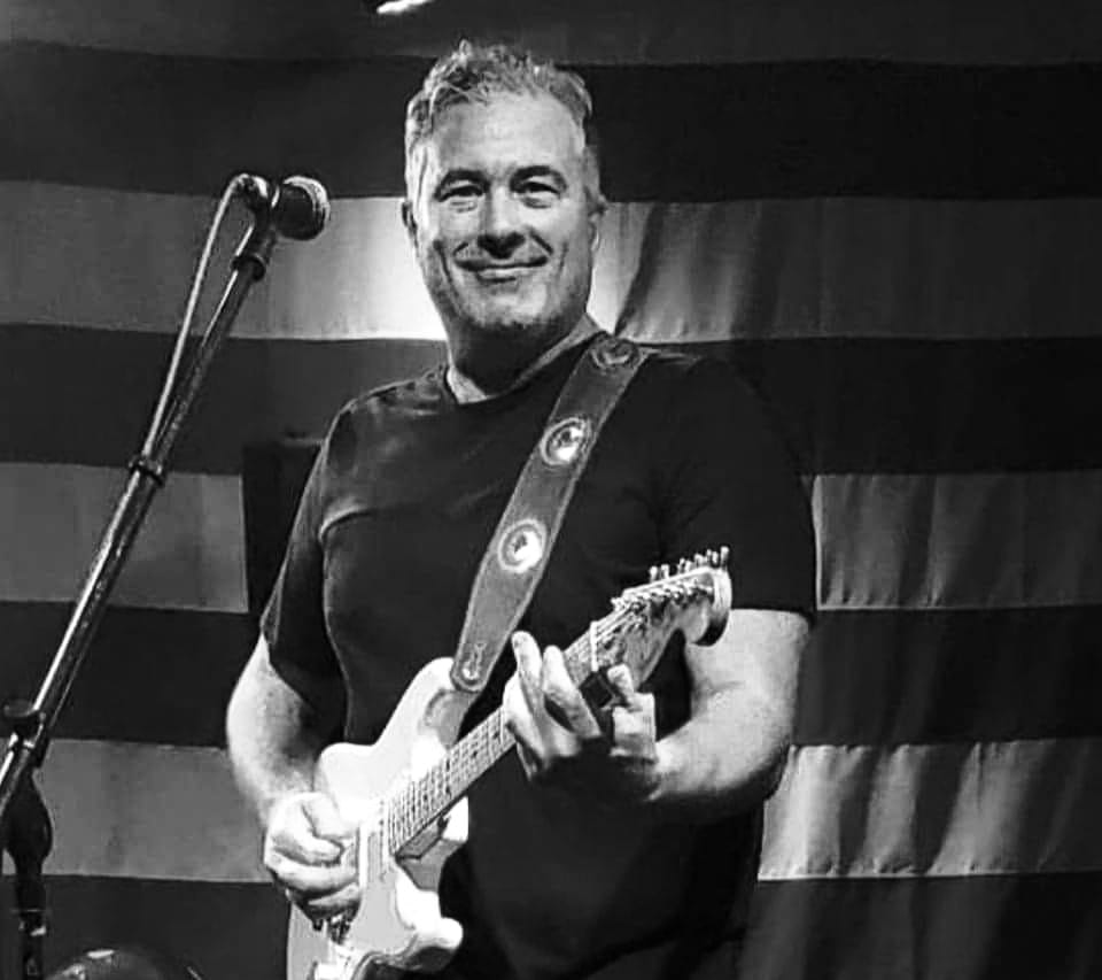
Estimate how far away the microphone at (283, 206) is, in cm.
245.4
